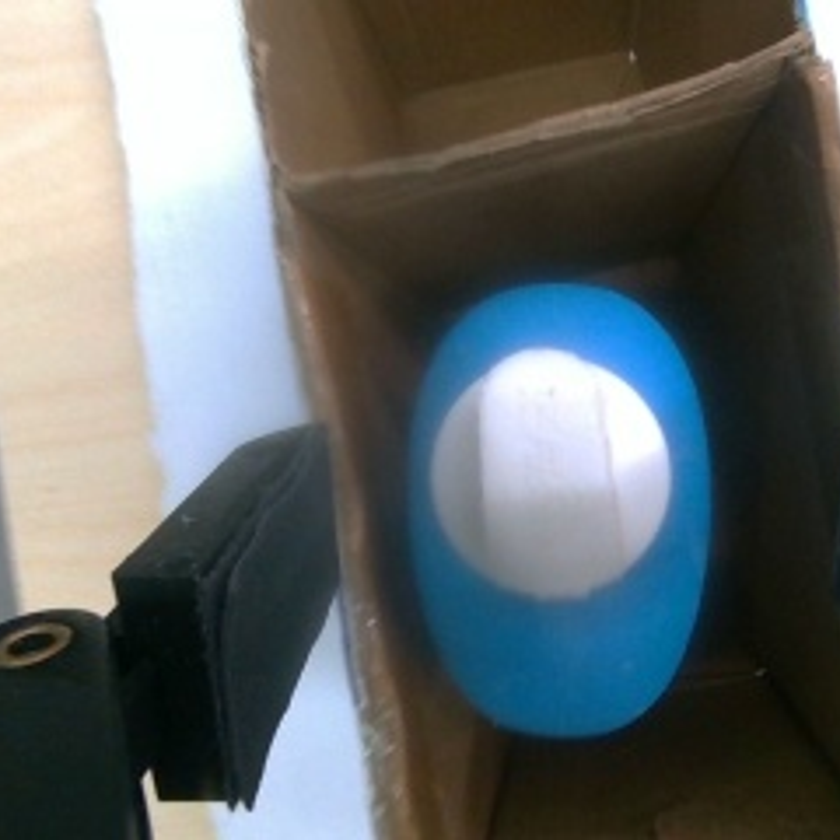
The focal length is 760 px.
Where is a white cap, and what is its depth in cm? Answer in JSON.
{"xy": [565, 502], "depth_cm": 12.3}
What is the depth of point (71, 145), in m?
0.337
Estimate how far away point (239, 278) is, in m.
0.316
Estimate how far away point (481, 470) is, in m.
0.125
